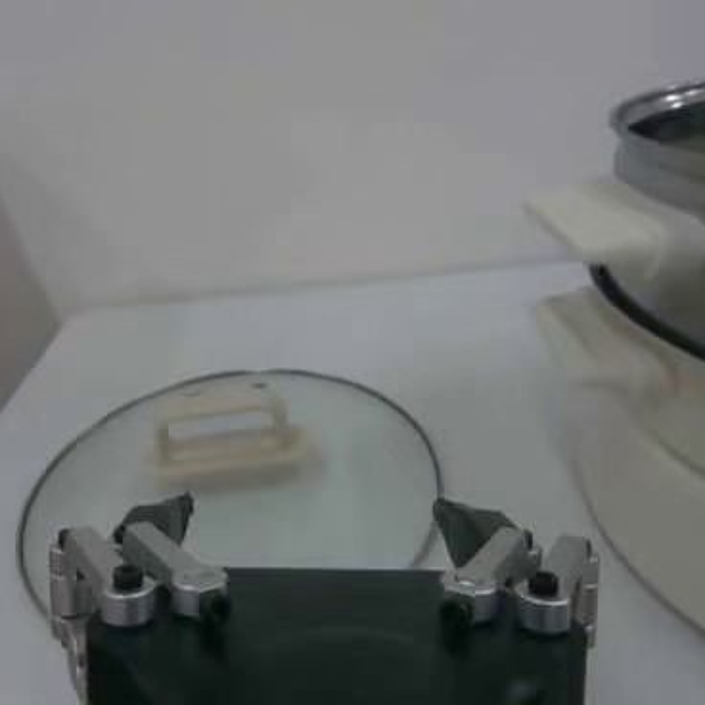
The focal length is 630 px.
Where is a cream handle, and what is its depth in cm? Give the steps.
Position in the image: (604, 361)
Opposite edges: (572, 378), (627, 324)
Size in pixels = √((627 - 572)² + (378 - 324)²) = 77 px
Actual size ≈ 3.6 cm
Depth = focal length × actual size / size in pixels = 630 × 3.6 / 77 = 29.5 cm
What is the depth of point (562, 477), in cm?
40.4
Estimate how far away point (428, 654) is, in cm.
13.2
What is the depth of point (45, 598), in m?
0.360
